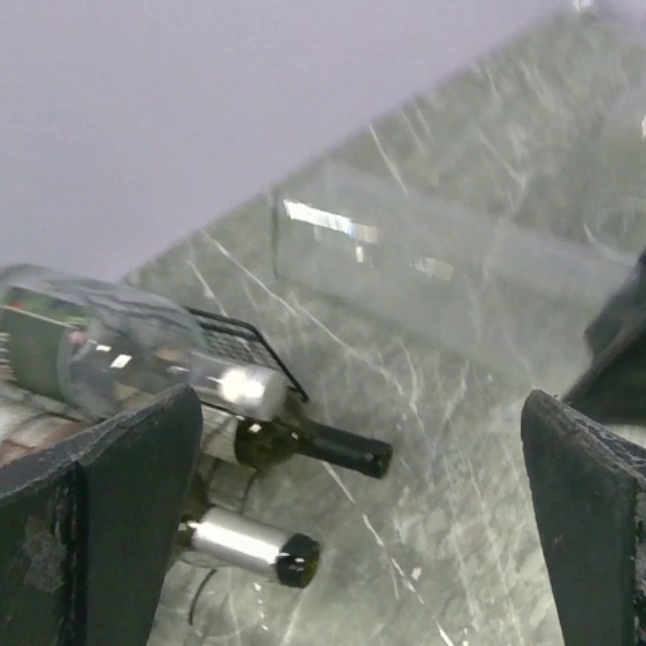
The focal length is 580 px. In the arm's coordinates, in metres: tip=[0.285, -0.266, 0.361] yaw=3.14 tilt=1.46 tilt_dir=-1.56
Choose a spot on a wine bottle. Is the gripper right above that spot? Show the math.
Wine bottle: at (252, 443)
Spot straight below the gripper: (437, 595)
Offset right in the image: about -0.138 m
Offset up in the image: about 0.104 m
Image right, in the arm's axes = (cos(yaw), sin(yaw)) = (cos(3.14), sin(3.14)) = (-1.000, 0.002)
Image up, in the arm's axes = (-sin(yaw), cos(yaw)) = (-0.002, -1.000)
Move = offset right * image right + offset up * image up = -0.138 * (-1.000, 0.002) + 0.104 * (-0.002, -1.000) = (0.138, -0.104) m
Target = tip + move = (0.285, -0.266) + (0.138, -0.104) = (0.423, -0.370) m
Length of the move = sqrt(0.138^2 + (-0.104)^2) = 0.173 m
Lined up (within 0.02 m)? 0.173 >= 0.02, so no
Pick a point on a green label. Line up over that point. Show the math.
Green label: at (42, 322)
Spot straight below the gripper: (437, 595)
Offset right in the image: about -0.245 m
Offset up in the image: about 0.142 m
Image right, in the arm's axes = (cos(yaw), sin(yaw)) = (cos(3.14), sin(3.14)) = (-1.000, 0.002)
Image up, in the arm's axes = (-sin(yaw), cos(yaw)) = (-0.002, -1.000)
Move = offset right * image right + offset up * image up = -0.245 * (-1.000, 0.002) + 0.142 * (-0.002, -1.000) = (0.245, -0.142) m
Target = tip + move = (0.285, -0.266) + (0.245, -0.142) = (0.530, -0.408) m
Length of the move = sqrt(0.245^2 + (-0.142)^2) = 0.283 m
Lined up before the move (within 0.02 m)? 0.283 >= 0.02, so no
